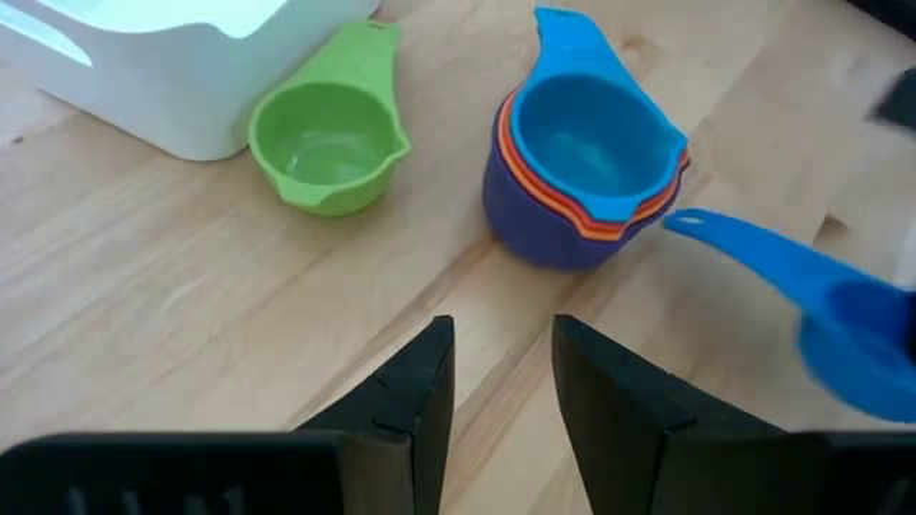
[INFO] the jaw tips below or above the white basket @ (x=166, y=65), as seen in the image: Below
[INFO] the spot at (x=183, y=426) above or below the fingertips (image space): Below
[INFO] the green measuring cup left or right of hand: Left
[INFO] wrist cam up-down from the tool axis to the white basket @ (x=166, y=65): Up by 6.7 cm
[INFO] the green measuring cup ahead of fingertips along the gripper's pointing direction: 15.1 cm
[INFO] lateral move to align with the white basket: Left by 12.6 cm
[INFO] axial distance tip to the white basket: 9.7 cm
